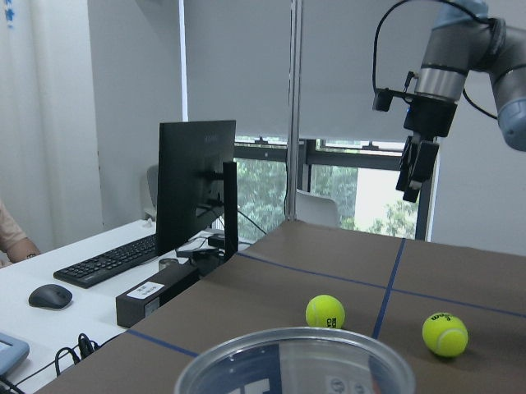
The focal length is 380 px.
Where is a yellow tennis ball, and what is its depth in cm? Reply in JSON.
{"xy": [445, 332], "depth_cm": 60.4}
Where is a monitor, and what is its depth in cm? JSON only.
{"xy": [194, 148], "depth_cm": 101.5}
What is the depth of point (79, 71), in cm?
201.1
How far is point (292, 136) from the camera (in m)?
1.311
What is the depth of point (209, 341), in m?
0.647
